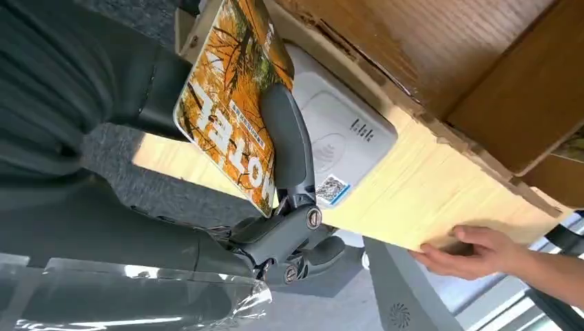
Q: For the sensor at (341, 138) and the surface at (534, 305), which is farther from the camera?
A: That's the surface at (534, 305).
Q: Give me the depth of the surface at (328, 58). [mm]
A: Roughly 194 millimetres from the viewpoint.
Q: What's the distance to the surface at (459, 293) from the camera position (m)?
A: The surface at (459, 293) sits about 2.631 metres away.
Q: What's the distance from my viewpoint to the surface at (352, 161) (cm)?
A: Depth: 22.0 centimetres.
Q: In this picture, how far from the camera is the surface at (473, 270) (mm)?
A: 403 millimetres or so.
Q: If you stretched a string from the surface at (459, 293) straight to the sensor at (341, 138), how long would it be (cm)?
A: Roughly 305.0 centimetres.
